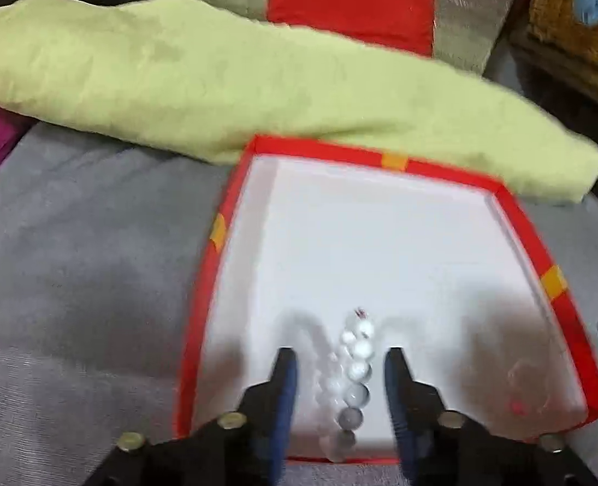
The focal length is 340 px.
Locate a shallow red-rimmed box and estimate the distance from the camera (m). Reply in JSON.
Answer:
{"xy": [338, 150], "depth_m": 0.312}

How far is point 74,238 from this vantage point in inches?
8.67

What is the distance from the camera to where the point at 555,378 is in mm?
176

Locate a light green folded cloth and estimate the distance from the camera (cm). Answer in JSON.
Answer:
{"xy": [228, 78], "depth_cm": 27.7}

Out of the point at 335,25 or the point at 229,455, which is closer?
the point at 229,455

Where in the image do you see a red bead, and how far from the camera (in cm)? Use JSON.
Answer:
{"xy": [518, 409], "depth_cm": 15.8}

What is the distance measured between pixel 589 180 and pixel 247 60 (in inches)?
19.35

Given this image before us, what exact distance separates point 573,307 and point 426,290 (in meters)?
0.129

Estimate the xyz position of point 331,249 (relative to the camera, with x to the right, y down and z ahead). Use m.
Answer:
(0.023, 0.005, 0.238)

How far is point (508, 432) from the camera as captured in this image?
14.8 cm

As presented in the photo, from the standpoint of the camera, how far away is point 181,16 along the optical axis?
15.78 inches

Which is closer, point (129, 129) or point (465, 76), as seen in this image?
point (129, 129)

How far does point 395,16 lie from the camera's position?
63.8cm

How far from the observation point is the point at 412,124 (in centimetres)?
32.9

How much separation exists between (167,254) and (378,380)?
162mm

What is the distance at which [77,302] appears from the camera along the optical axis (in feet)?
0.602

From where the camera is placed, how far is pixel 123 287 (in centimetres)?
19.8

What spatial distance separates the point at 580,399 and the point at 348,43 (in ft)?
1.863

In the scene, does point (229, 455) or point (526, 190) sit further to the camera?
point (526, 190)

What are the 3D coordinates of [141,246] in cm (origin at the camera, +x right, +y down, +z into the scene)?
(-11.5, 0.0, 22.6)
